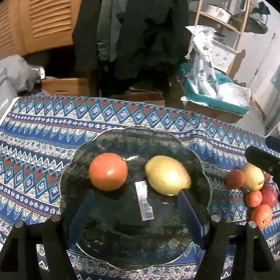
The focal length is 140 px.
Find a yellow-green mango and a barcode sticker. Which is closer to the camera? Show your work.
Yellow-green mango: at (167, 178), depth ≈ 20.9 cm
Barcode sticker: at (144, 200), depth ≈ 23.9 cm
Compare the depths: 20.9 < 23.9
Closer: yellow-green mango
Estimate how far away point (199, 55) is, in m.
0.412
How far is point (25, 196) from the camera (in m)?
0.213
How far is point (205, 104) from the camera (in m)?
0.483
